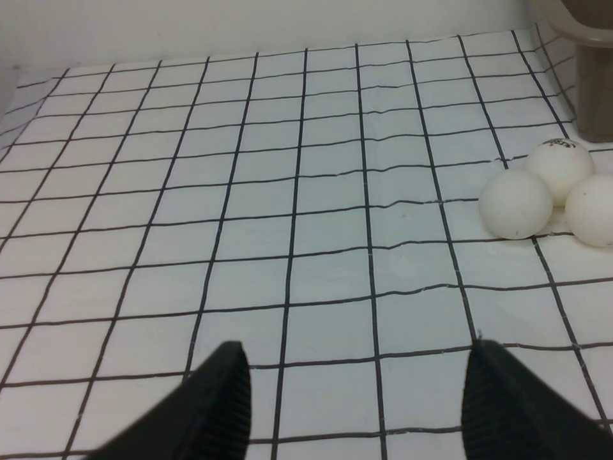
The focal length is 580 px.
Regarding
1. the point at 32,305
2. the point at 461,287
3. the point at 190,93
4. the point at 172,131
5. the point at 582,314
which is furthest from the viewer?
the point at 190,93

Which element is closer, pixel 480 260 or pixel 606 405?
pixel 606 405

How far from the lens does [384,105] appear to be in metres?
0.460

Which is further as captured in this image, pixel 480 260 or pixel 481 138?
pixel 481 138

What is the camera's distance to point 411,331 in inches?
11.29

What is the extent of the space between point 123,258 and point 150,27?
285mm

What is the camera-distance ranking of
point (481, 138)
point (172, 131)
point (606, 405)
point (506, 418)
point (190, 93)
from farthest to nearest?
1. point (190, 93)
2. point (172, 131)
3. point (481, 138)
4. point (606, 405)
5. point (506, 418)

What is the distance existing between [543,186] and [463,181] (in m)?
0.068

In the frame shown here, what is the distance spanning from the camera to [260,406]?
10.55 inches

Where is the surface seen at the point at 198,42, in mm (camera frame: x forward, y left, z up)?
(561, 102, 178)

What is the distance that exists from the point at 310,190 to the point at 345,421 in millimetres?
174

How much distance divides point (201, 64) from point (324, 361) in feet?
1.211

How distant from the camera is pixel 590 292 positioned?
289 millimetres

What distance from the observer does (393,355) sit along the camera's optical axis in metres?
0.278

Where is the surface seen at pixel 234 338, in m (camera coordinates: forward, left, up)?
(0.301, 0.037, -0.056)

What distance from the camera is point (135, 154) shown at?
44.9 cm

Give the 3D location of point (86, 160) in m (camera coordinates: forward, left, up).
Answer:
(0.453, 0.166, 0.053)

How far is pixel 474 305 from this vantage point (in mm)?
294

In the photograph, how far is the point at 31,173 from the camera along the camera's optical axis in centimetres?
44.7

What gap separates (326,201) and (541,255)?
137 millimetres

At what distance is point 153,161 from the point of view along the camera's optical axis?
0.440 meters

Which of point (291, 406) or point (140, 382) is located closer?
point (291, 406)

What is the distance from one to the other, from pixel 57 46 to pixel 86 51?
0.088 ft
